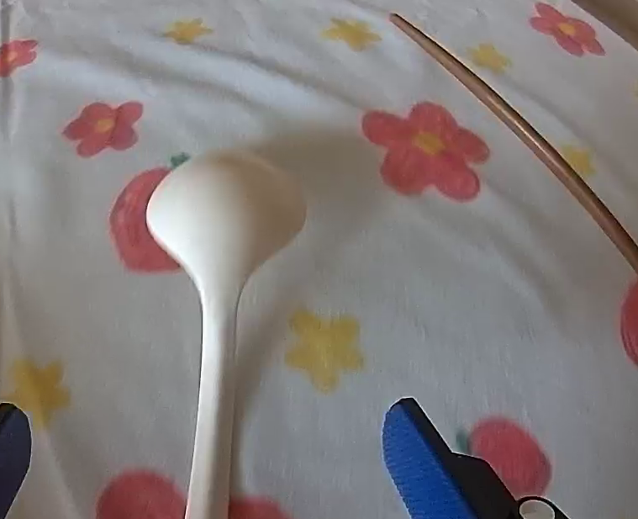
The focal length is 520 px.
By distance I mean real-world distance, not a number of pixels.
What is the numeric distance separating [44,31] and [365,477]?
0.907 feet

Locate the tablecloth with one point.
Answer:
[124,35]

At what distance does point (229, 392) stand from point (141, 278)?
51 mm

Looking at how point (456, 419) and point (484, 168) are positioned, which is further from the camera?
point (484, 168)

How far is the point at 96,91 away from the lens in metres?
0.22

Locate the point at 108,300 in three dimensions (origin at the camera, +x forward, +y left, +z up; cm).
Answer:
(16.2, 7.0, -1.4)

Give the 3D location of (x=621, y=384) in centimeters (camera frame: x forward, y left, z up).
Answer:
(16.2, -11.3, -4.3)

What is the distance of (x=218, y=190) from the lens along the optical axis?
6.31 inches

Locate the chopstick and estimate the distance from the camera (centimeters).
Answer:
(583,194), 20.6 centimeters

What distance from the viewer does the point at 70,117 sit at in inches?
8.11

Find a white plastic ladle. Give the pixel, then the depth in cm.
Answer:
(221, 338), 15.1 cm

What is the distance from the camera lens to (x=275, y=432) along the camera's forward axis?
14.5 centimetres

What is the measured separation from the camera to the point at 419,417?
107mm

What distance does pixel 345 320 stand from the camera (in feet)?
0.55

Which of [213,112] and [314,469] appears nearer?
[314,469]

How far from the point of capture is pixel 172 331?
0.16 metres

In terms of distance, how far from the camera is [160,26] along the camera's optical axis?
246 millimetres

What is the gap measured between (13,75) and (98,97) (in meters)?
0.06

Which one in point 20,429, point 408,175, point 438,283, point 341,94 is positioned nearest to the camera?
point 20,429

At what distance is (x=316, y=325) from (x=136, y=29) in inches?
7.45
